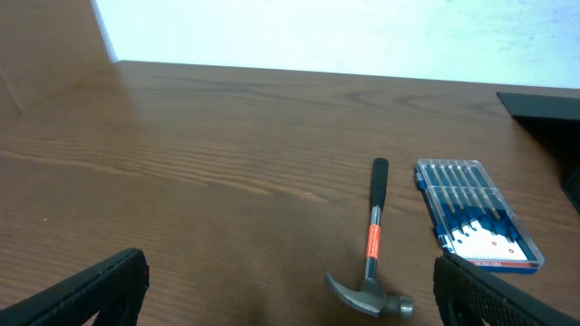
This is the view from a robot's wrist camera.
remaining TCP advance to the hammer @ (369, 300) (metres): 0.08
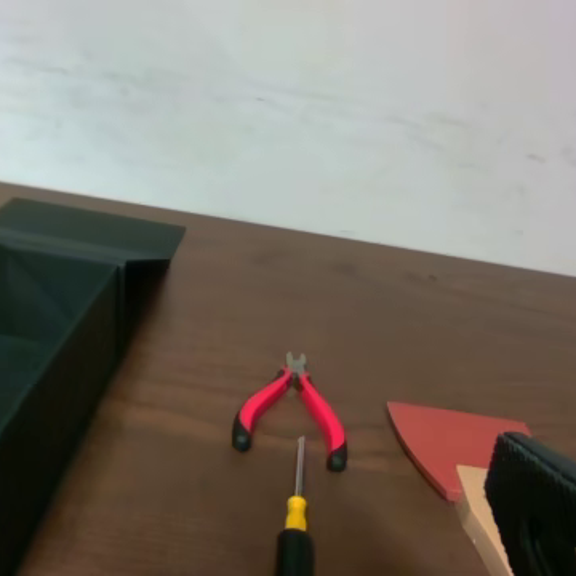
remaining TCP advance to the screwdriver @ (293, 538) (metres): 0.11
